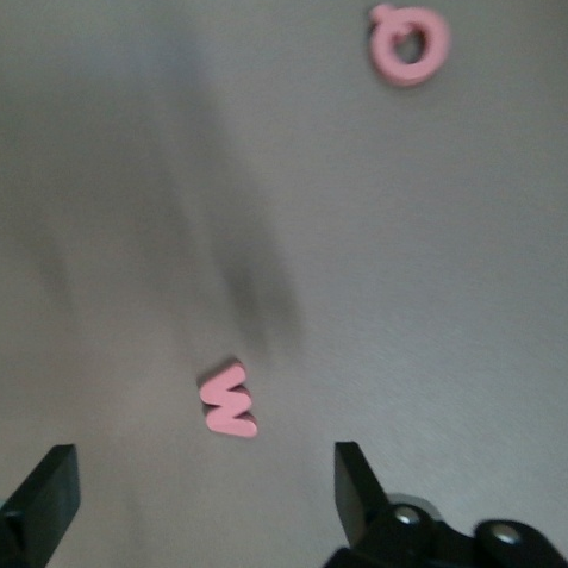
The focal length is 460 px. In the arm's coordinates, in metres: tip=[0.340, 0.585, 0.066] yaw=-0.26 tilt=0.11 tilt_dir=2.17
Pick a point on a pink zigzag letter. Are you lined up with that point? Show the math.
Pink zigzag letter: pixel (230, 418)
Going straight down, the gripper lands at: (224, 398)
Gap right in the picture ≈ 0.003 m
Gap up in the picture ≈ -0.010 m
Picture right, in the arm's axes = (cos(yaw), sin(yaw)) = (cos(-0.26), sin(-0.26)) = (0.966, -0.257)
Picture up, in the arm's axes = (-sin(yaw), cos(yaw)) = (0.257, 0.966)
Move = gap right × picture right + gap up × picture up = 0.003 × (0.966, -0.257) + (-0.010) × (0.257, 0.966) = (0.000, -0.010) m
Goal = tip + move = (0.340, 0.585) + (0.000, -0.010) = (0.340, 0.575) m
Length of the move = √(0.000² + (-0.010)²) = 0.010 m
Lined up (within 0.02 m)? 0.010 < 0.02, so yes
